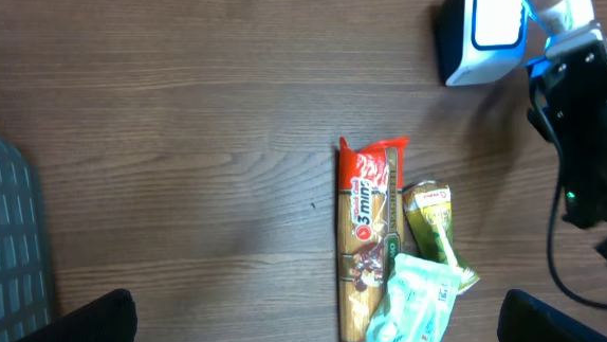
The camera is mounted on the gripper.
The blue-white packet lies ahead of the gripper tips, along the gripper axis, by 20.7 cm.
Centering the claw on the blue-white packet means moving it 11.1 cm right and 23.4 cm down.
